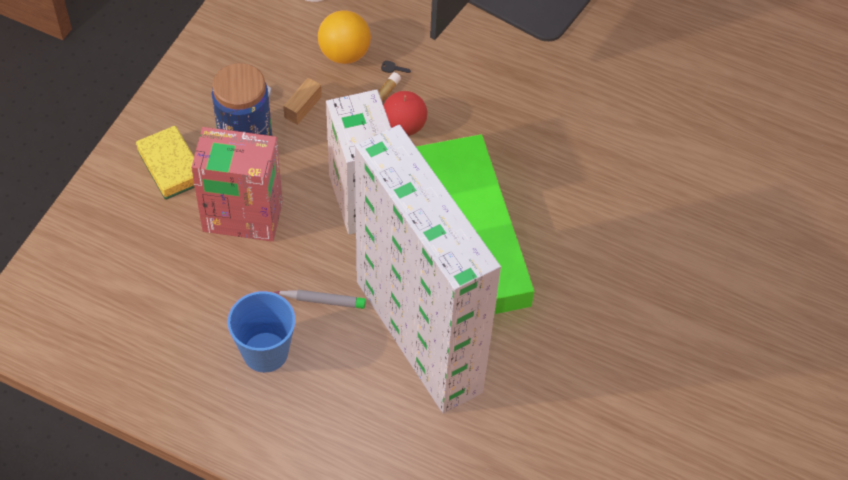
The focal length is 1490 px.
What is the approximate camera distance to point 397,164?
163.8 centimetres

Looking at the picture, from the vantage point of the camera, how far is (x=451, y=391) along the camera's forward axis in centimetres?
176.8

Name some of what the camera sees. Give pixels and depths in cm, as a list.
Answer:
- block [302, 101]: 202.1 cm

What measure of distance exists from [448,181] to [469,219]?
2.52 inches

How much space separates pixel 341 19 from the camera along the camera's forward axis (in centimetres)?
204.0

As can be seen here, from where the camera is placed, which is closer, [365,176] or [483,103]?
[365,176]

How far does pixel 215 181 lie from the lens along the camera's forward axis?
183.2cm

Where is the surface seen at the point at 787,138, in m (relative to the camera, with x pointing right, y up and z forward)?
(0.499, 0.139, 2.046)

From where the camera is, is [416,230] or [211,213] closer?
[416,230]

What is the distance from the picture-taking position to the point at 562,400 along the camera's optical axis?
5.984 feet

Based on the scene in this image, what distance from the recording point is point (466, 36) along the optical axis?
6.974 ft

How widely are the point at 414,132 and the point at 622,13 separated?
1.255 feet

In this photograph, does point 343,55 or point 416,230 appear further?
point 343,55

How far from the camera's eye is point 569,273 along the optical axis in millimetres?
1921

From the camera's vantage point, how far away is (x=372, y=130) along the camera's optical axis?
1.83 metres

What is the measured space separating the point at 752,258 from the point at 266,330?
636mm

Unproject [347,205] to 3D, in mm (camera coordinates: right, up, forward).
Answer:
(-97, 44, 1885)

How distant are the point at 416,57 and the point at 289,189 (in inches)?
11.14
